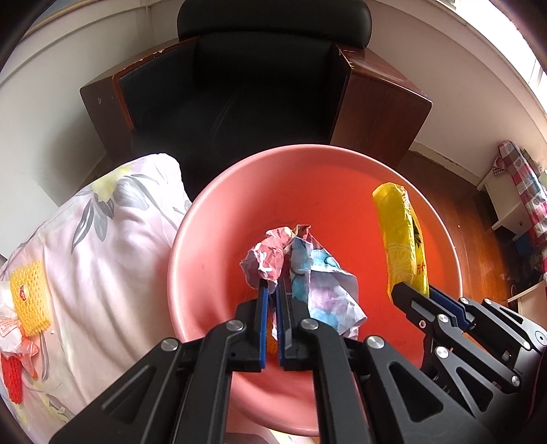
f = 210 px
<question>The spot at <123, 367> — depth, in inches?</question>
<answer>4.2 inches</answer>
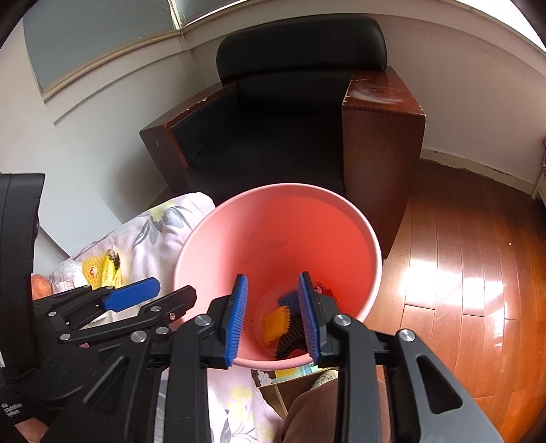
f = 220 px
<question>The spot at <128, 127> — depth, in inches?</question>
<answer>34.9 inches</answer>
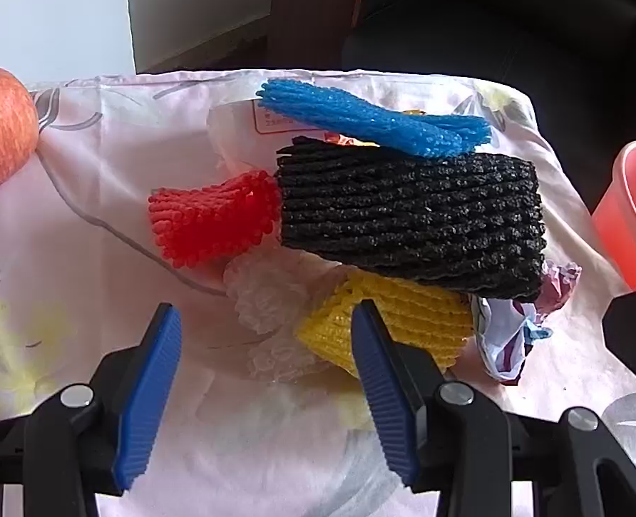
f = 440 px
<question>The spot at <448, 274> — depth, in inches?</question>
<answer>5.4 inches</answer>
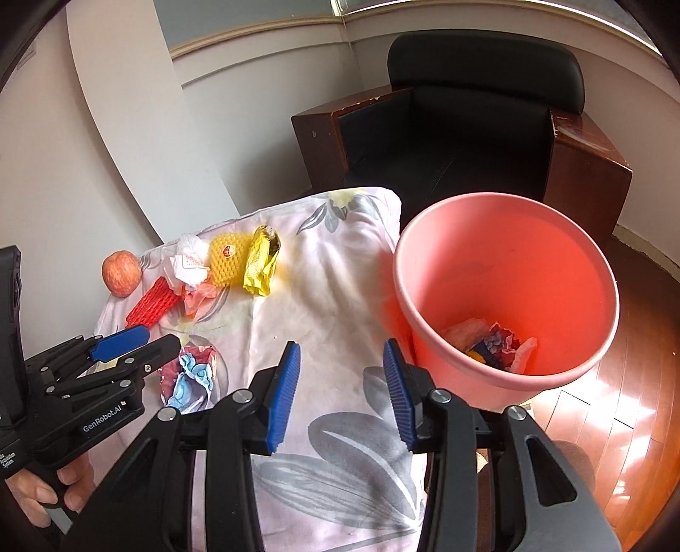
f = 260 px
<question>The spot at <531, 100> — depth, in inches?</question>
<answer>21.4 inches</answer>
